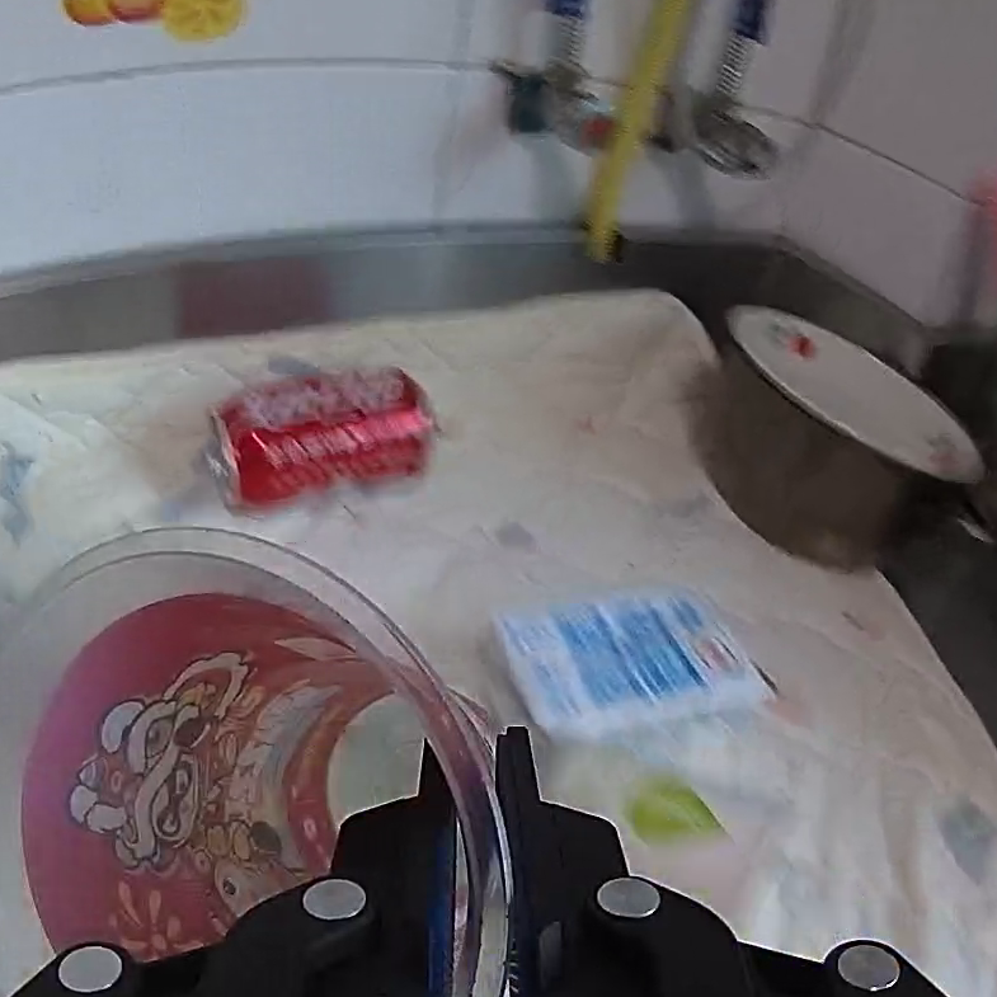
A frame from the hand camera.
Prompt: Can you tell me whether the metal pot or the quilted cloth is closer to the camera? Use a full sentence.
Response: The nearer to the camera, of the metal pot and the quilted cloth, is the quilted cloth.

Prompt: how far apart the metal pot seen at (837, 452) and the can seen at (323, 440)
Roughly is fine. Use a full sentence.
Response: A string stretched from the metal pot to the can would measure 279 mm.

Prompt: what is distance between the quilted cloth seen at (786, 871) and the blue-and-white packet seen at (628, 662)
Roughly is fine. Use a full sentence.
Response: Taking depth into account, the quilted cloth and the blue-and-white packet are 116 mm apart.

